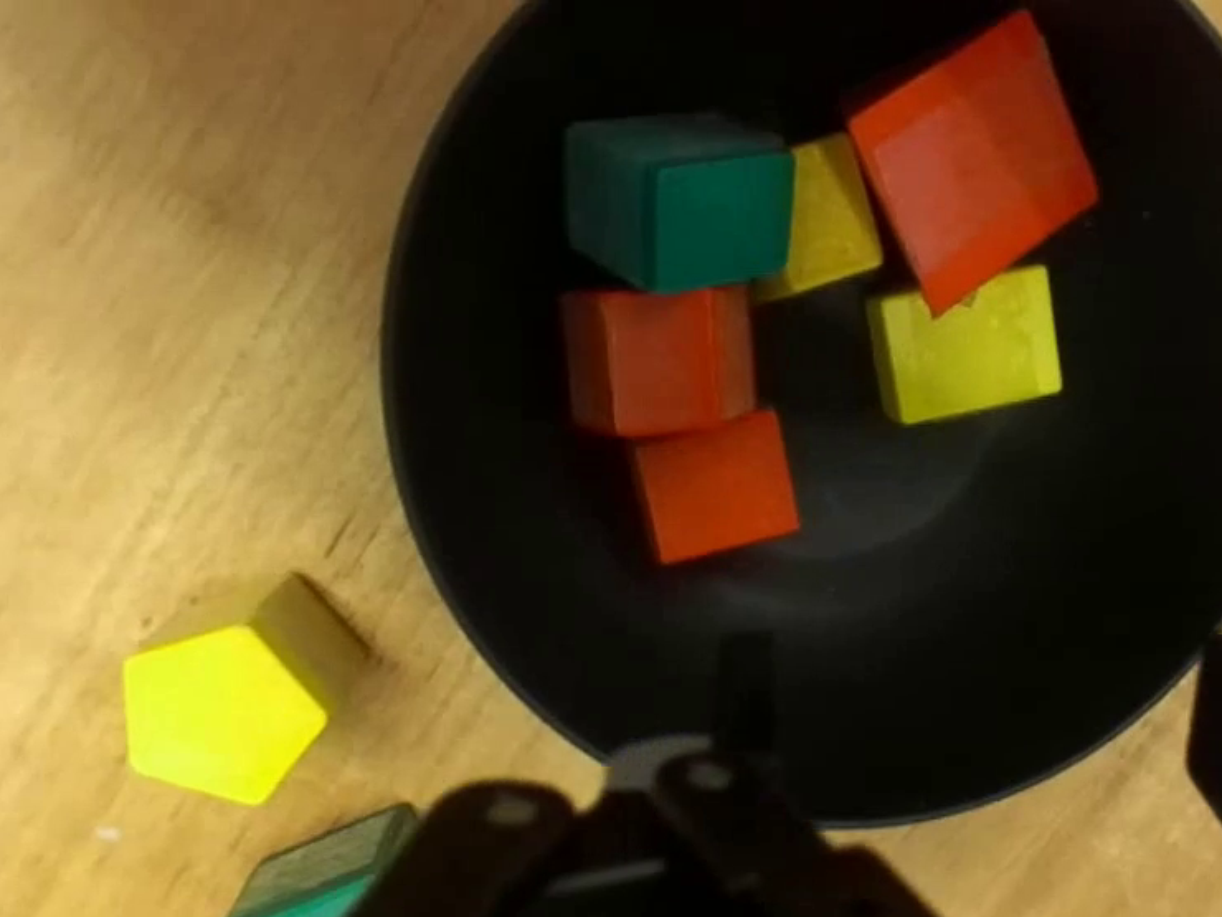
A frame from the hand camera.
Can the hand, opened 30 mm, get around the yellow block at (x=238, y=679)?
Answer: no
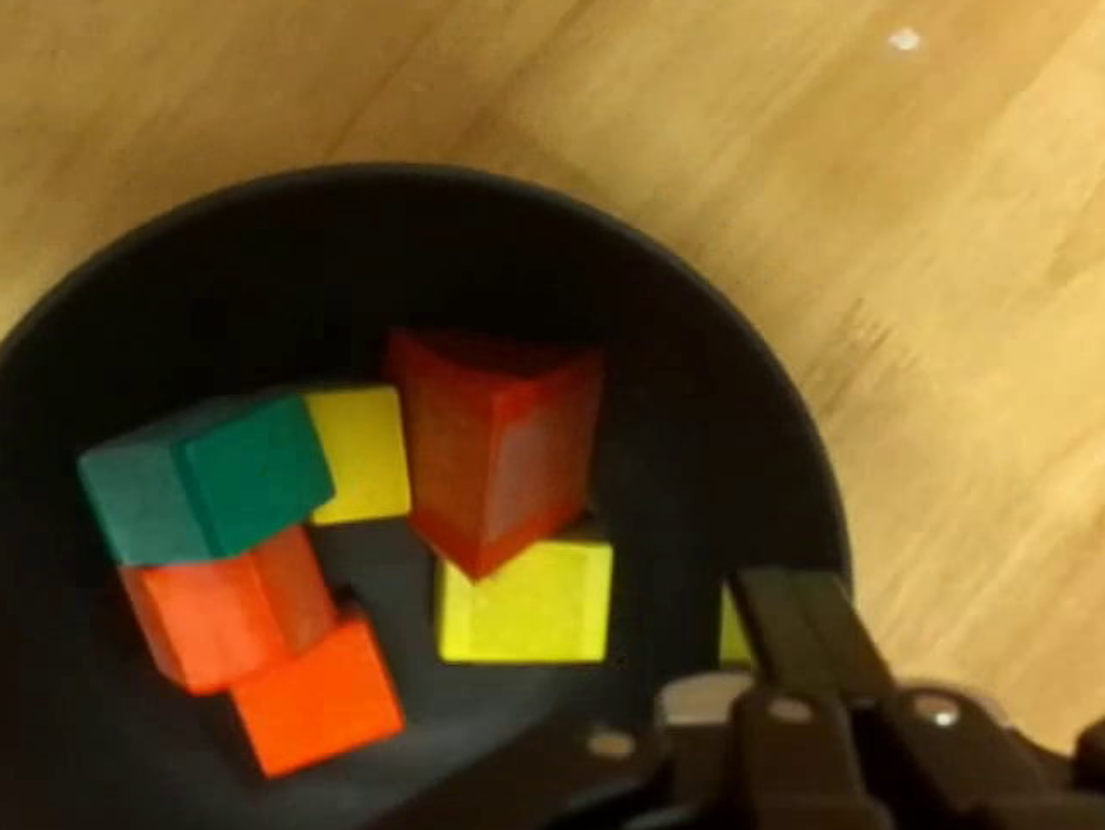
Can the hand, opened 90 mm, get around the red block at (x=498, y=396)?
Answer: yes
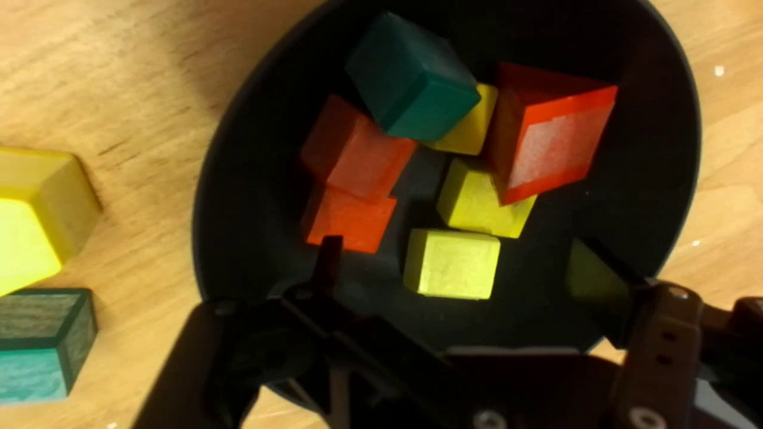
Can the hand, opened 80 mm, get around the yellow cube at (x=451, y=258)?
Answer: yes
